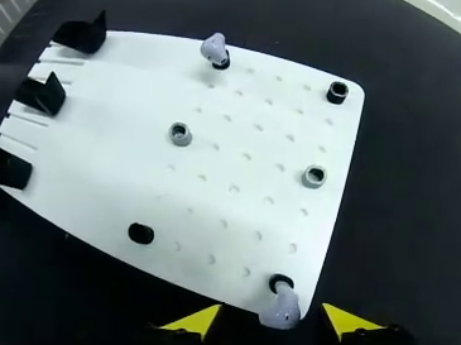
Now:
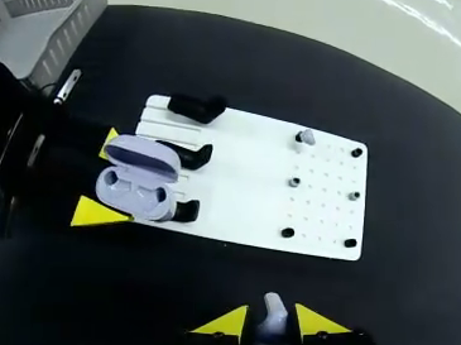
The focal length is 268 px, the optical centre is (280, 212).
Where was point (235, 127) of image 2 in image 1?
[126, 52]
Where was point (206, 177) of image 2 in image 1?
[65, 125]
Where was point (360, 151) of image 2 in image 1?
[344, 91]
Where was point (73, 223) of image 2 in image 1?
moved
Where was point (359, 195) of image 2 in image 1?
[323, 175]
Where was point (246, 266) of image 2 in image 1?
[82, 275]
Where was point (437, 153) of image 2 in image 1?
out of view
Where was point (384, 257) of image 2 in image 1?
[368, 319]
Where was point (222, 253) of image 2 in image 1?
[57, 245]
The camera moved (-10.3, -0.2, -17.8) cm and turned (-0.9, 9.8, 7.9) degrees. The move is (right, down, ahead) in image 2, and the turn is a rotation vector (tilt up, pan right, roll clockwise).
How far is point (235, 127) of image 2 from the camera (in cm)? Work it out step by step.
Same point in image 1: (126, 52)
Lens distortion: too large to triangulate
Depth ≈ 30.5 cm
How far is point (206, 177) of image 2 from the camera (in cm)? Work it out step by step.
Same point in image 1: (65, 125)
Lens distortion: too large to triangulate
Depth ≈ 28.7 cm
